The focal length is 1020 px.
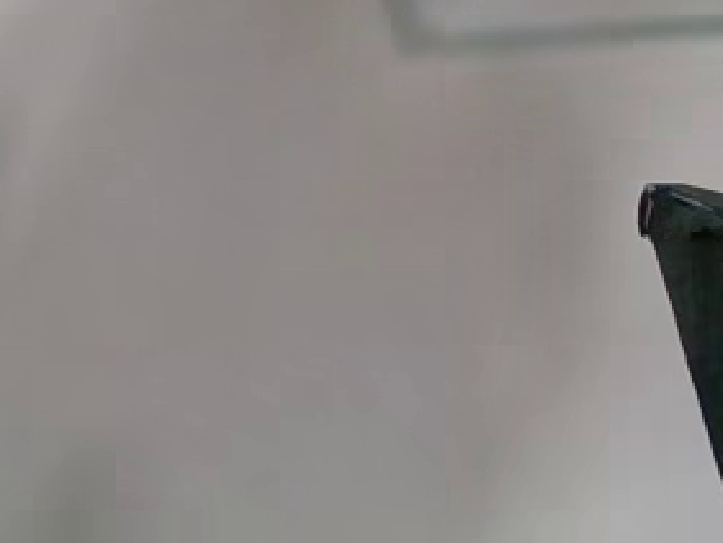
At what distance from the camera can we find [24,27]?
15.4cm

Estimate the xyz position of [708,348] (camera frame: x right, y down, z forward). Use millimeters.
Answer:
(31, 7, 97)

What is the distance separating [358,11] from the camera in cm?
17.4

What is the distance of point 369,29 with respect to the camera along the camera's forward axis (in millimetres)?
173

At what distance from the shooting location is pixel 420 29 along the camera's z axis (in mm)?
175

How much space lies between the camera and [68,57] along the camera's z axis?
155 mm

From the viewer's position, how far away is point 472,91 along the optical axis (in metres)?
0.172

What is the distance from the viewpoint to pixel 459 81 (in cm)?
17.2

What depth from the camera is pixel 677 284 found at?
0.340ft

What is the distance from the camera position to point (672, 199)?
0.103 m
